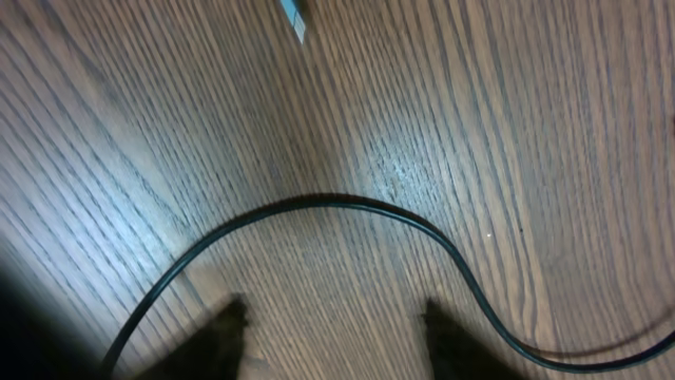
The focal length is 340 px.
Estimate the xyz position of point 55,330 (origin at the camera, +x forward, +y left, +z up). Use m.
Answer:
(0.179, 0.149, -0.074)

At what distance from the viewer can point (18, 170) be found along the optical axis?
0.509 ft

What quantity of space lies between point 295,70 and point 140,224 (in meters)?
0.10

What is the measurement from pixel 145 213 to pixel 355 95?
0.378 ft

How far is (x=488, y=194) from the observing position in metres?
0.17

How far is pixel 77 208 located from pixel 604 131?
0.854 ft

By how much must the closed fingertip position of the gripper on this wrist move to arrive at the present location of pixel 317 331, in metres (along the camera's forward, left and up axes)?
(0.095, 0.010, -0.045)

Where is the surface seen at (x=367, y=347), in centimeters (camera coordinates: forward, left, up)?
(19.5, -1.7, -9.0)

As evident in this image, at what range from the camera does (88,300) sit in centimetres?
17.6

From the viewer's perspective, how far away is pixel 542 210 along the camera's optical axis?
17.9 centimetres

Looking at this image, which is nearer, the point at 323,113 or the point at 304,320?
the point at 323,113

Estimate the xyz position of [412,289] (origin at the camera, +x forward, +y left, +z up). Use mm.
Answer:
(187, -41, -54)

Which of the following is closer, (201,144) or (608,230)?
(201,144)

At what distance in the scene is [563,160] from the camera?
172 mm

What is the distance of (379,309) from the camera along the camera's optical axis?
0.19 meters

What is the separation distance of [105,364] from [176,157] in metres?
0.13

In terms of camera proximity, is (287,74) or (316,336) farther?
(316,336)

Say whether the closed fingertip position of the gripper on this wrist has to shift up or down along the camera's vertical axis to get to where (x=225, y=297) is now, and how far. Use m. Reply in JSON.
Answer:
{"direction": "down", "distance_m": 0.022}

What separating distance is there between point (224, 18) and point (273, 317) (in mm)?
148

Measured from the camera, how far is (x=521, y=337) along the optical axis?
0.20 meters

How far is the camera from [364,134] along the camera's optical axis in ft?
0.53

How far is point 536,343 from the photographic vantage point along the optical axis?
0.20 meters

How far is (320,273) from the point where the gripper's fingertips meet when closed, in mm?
86

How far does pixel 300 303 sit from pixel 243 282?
0.106 ft

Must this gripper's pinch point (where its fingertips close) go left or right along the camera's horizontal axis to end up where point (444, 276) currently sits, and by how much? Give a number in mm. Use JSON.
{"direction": "right", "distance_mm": 59}
